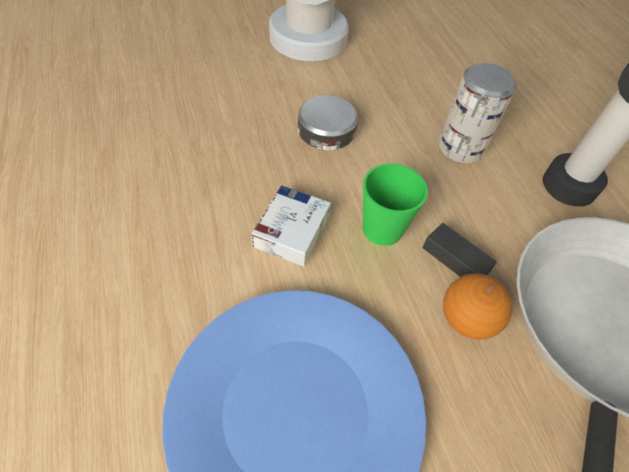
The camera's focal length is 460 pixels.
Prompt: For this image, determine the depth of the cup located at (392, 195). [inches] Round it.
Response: 22 inches

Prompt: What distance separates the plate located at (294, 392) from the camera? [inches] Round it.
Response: 18 inches

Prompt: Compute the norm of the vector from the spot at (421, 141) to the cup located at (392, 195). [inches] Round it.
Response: 6 inches

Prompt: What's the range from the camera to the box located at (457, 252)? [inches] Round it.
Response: 21 inches

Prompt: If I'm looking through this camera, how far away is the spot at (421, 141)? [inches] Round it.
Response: 27 inches

